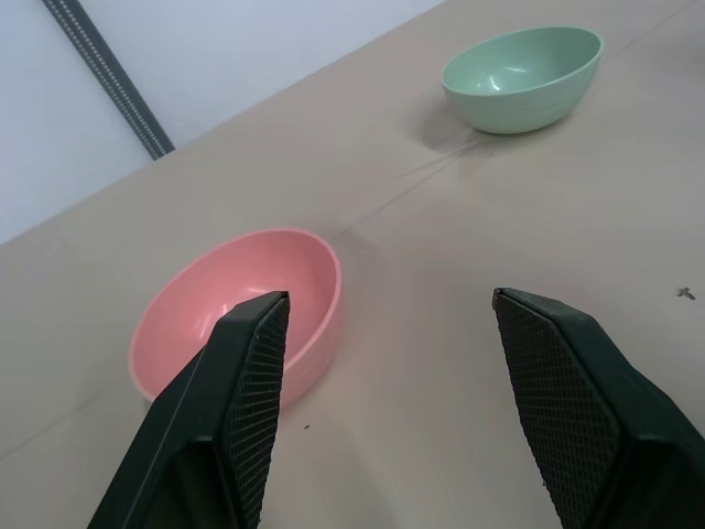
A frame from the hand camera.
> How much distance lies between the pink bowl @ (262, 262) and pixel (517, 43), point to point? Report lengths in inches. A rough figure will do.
13
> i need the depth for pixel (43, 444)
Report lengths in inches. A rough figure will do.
12
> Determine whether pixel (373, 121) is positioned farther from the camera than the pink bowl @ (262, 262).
yes
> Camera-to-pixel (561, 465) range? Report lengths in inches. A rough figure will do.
3
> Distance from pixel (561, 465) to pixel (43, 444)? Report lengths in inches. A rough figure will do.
14
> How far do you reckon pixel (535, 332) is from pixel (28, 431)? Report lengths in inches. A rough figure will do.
15
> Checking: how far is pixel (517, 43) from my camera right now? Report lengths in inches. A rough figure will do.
16
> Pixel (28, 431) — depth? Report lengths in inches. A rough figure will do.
12
